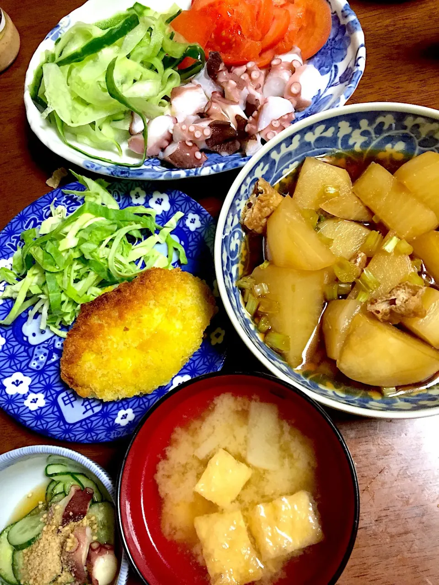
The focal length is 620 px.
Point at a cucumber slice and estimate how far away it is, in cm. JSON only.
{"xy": [103, 521], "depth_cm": 30.2}
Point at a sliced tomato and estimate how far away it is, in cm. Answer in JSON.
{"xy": [277, 28], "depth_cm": 37.7}
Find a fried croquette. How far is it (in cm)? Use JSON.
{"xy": [137, 334], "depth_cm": 32.6}
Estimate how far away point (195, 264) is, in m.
0.356
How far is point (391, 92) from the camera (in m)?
0.375
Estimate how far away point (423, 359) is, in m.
0.275
